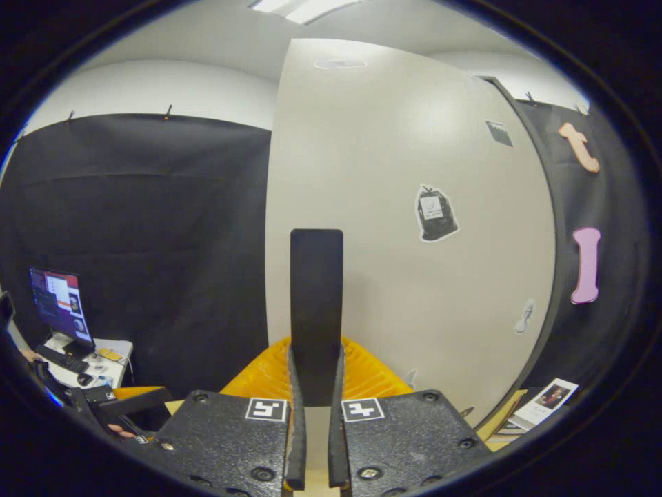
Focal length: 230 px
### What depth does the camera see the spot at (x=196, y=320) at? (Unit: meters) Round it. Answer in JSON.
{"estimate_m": 0.48}

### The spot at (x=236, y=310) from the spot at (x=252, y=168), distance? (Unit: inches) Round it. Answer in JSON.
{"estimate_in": 19}

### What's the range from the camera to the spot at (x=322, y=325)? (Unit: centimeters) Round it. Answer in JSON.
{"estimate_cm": 11}

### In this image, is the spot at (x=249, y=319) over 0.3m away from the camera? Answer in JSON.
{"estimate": true}

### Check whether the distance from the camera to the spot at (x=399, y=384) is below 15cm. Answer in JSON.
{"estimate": true}

